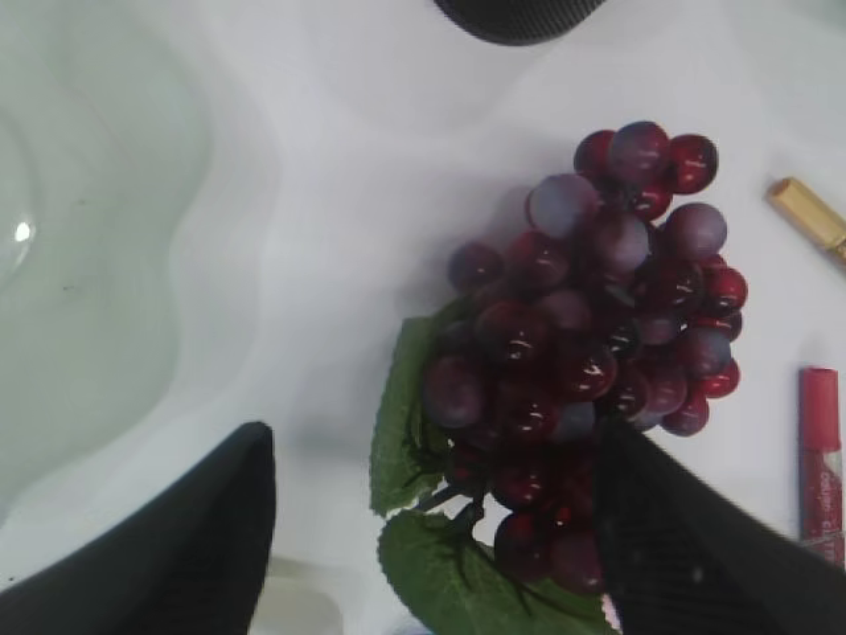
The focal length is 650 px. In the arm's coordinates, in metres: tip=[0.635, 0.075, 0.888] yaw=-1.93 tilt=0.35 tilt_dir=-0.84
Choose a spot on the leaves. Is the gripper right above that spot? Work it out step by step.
Leaves: at (409, 463)
Going straight down, the gripper lands at: (398, 401)
Gap right in the picture ~ 0.004 m
Gap up in the picture ~ -0.019 m
Picture right, in the arm's axes = (cos(yaw), sin(yaw)) = (cos(-1.93), sin(-1.93)) = (-0.352, -0.936)
Picture up, in the arm's axes = (-sin(yaw), cos(yaw)) = (0.936, -0.352)
Move = gap right * picture right + gap up * picture up = 0.004 * (-0.352, -0.936) + (-0.019) * (0.936, -0.352) = (-0.019, 0.003) m
New position = tip + move = (0.635, 0.075) + (-0.019, 0.003) = (0.616, 0.078) m
Distance to move = sqrt((-0.019)**2 + 0.003**2) = 0.019 m
Lined up (within 0.02 m)? 0.019 < 0.02, so yes
